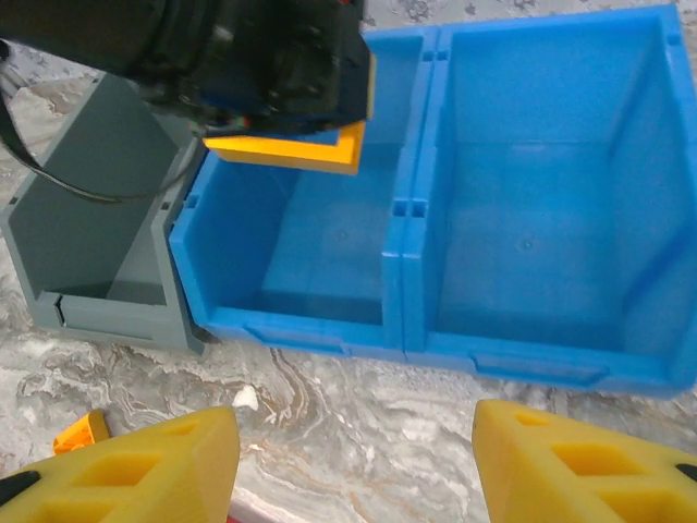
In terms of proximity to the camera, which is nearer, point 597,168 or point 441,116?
point 441,116

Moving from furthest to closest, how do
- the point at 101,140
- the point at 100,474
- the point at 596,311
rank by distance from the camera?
the point at 101,140 > the point at 596,311 > the point at 100,474

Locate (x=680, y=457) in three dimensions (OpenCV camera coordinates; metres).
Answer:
(0.050, 0.030, 0.064)

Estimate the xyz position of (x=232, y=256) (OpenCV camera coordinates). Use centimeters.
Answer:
(-8.9, -0.4, 32.4)

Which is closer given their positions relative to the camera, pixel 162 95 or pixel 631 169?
pixel 162 95

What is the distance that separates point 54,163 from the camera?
1.136 ft

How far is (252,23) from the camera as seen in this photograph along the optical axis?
0.15 metres

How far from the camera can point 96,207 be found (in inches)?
15.23

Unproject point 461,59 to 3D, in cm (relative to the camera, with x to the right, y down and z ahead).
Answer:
(8.6, -15.6, 32.6)

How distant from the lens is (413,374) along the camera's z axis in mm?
308

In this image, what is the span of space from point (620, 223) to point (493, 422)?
0.968 ft

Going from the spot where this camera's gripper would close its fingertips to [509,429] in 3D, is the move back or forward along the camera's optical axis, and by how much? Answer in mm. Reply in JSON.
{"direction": "back", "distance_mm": 18}

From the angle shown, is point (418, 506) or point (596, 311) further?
point (596, 311)

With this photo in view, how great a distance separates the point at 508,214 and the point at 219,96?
0.858 ft

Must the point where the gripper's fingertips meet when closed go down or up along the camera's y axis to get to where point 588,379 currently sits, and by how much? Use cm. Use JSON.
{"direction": "down", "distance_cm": 3.3}

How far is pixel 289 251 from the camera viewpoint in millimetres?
382

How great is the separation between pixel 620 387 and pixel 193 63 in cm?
26.9

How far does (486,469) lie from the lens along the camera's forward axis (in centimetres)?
8.6

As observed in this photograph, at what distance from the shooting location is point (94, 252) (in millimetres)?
387

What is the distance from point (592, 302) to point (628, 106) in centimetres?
14.9

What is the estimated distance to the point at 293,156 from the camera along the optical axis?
24.1 centimetres

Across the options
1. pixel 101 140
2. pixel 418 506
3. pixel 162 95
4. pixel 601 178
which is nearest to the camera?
pixel 162 95

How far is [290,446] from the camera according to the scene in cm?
30.2

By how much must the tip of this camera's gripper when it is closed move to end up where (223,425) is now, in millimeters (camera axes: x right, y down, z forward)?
(-26, -3, -9)

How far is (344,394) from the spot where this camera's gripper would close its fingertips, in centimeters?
22.7

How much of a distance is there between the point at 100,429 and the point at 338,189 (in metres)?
0.28

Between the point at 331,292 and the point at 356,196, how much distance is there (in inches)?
3.87
